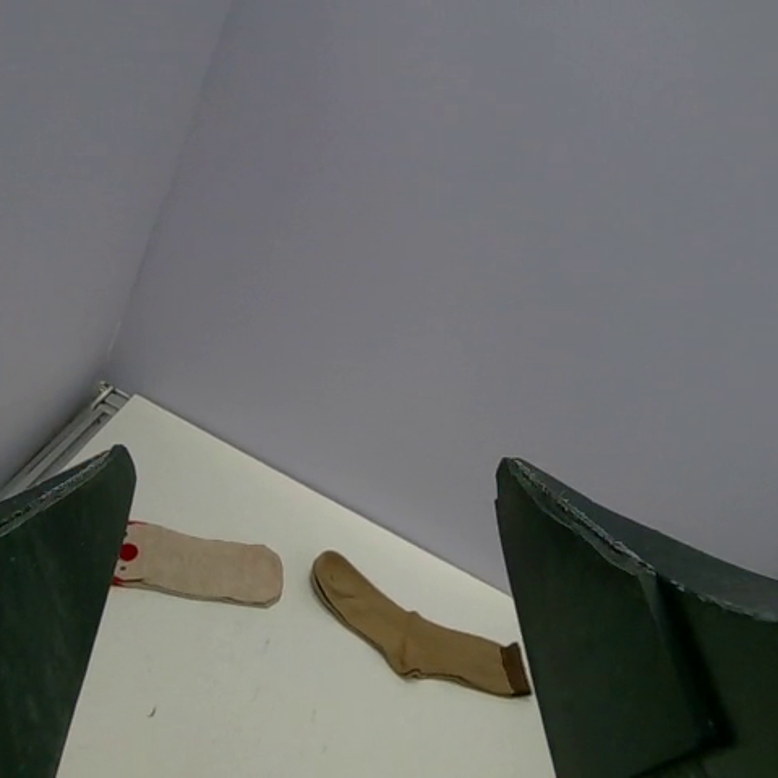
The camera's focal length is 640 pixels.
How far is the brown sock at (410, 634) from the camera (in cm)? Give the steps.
Real span ≈ 30.6 cm
Edge pixels: (313, 585), (527, 694)
Span in pixels = sqrt((527 - 313)^2 + (694 - 585)^2) = 240 px
Depth = focal length * real span / span in pixels = 640 * 30.6 / 240 = 81.6 cm
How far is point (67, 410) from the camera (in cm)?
81.3
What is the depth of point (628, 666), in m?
0.081
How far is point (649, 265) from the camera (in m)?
0.672
